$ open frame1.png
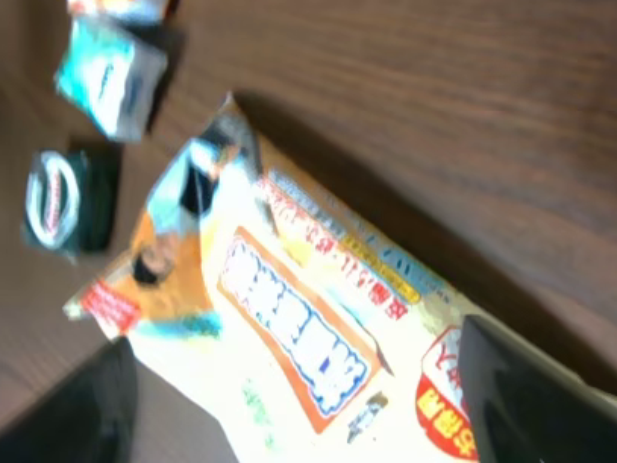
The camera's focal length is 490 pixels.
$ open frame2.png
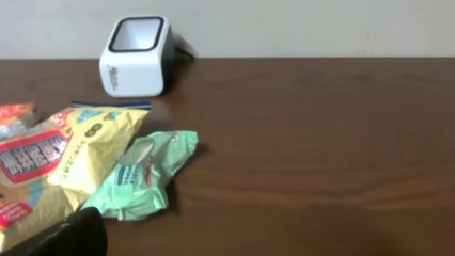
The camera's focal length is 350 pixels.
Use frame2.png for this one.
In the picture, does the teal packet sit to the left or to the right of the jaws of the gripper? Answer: left
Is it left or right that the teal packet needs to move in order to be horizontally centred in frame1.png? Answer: right
